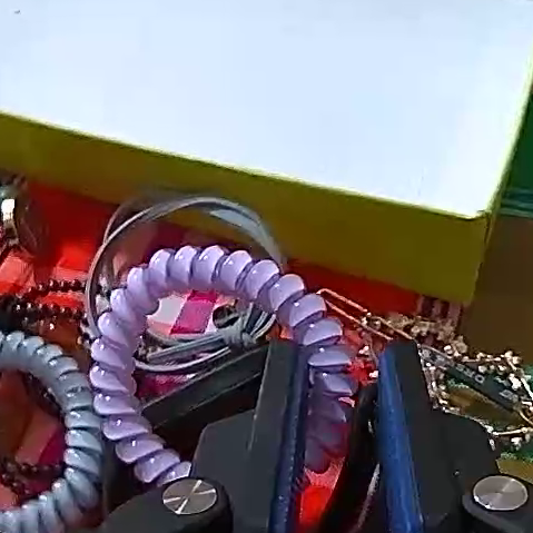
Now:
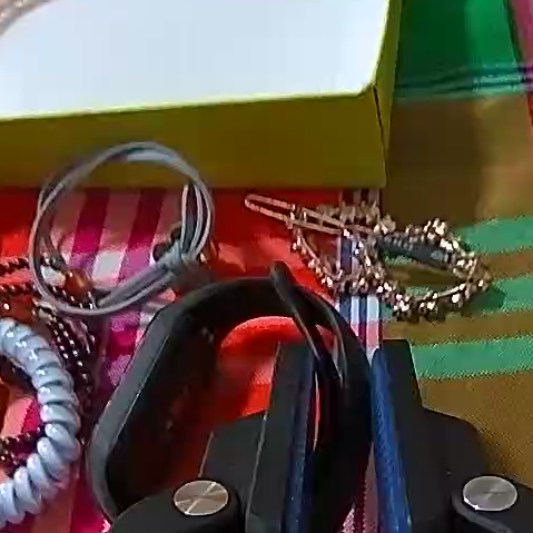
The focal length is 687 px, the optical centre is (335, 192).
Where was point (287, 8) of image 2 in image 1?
[409, 77]
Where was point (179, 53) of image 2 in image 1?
[286, 98]
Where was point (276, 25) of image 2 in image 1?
[393, 92]
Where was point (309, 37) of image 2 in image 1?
[424, 116]
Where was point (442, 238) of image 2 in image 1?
[512, 373]
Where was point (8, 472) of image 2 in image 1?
[18, 499]
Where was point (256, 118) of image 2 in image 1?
[357, 210]
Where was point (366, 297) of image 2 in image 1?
hidden
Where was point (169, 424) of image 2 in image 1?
hidden
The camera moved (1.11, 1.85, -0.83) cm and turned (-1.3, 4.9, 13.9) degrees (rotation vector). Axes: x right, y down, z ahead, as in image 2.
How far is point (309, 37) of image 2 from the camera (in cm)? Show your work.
Same point in image 1: (424, 116)
Lens distortion: small
Corrected for the turn = (424, 116) rotated by (1.3, -4.9, -13.9) degrees = (343, 89)
Parallax in y = 89 − 37 = 52 px
Pixels from centre = 89 − 192 = -103 px
Depth = (focal length × move down − pixels from centre × move ahead) / parallax = (687 × 1.85 − (-103) × (-0.83)) / 52 = (1270.95 − 85.49) / 52 = 1185.46 / 52 = 22.8 cm
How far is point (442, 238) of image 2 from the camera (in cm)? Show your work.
Same point in image 1: (512, 373)
Lens distortion: too large to triangulate
Depth ≈ 16.7 cm
